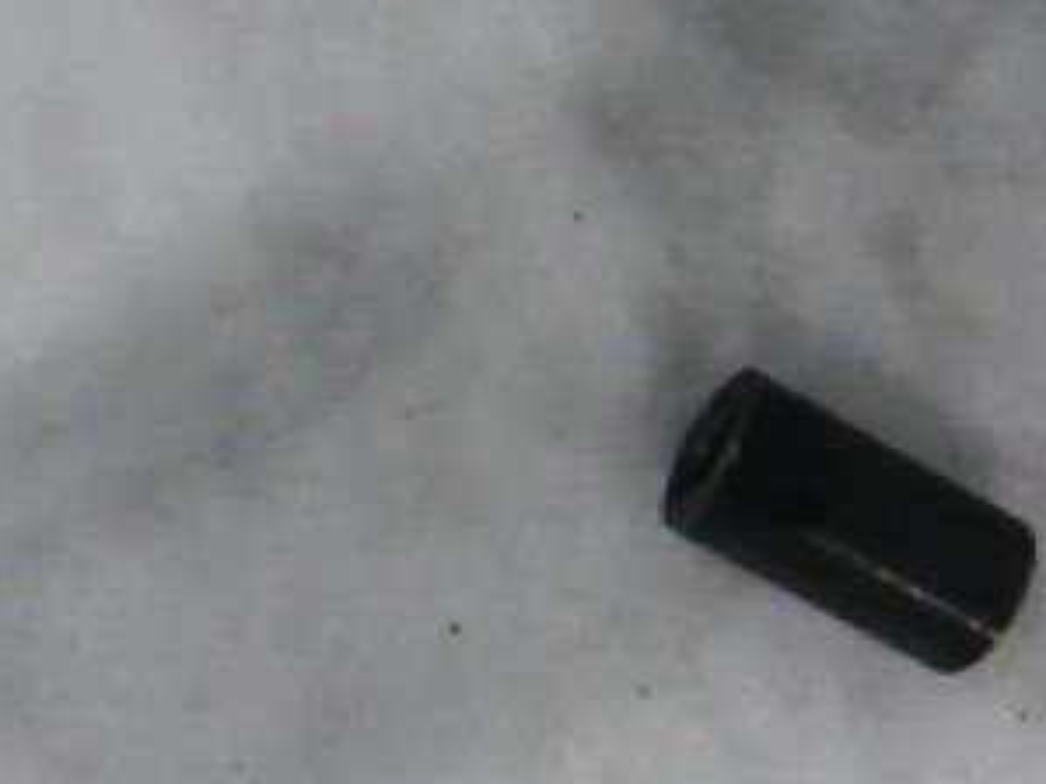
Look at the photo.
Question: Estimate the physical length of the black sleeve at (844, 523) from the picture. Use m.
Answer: 0.04

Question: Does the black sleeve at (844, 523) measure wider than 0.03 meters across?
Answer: no

